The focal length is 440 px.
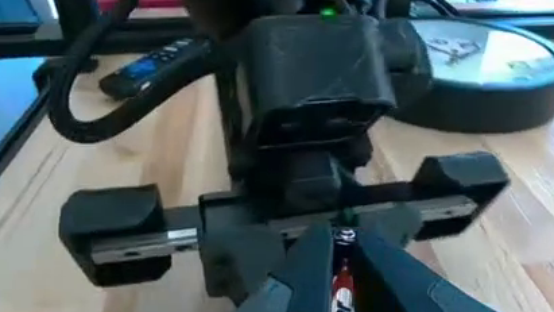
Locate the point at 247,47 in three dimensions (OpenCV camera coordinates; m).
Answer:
(-0.009, -0.034, 0.141)

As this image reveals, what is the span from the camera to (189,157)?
332 mm

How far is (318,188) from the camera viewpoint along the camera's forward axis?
171 millimetres

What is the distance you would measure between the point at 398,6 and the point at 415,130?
223 mm

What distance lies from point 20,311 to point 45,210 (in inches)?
3.18

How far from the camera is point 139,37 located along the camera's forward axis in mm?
502

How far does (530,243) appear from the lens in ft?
0.793

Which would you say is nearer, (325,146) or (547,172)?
(325,146)

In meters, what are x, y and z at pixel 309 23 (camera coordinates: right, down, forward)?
(0.011, -0.043, 0.143)

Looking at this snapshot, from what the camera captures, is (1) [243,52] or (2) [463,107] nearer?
(1) [243,52]

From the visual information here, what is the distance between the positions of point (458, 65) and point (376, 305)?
370 mm

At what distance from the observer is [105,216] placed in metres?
0.172

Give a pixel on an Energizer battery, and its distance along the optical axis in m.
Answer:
(341, 309), 0.091 m

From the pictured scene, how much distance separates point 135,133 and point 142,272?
19.3cm

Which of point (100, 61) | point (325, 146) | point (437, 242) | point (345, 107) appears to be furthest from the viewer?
point (100, 61)

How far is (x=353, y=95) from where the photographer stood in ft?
0.454

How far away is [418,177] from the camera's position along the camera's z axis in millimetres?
197

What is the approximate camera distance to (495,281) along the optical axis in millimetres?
219
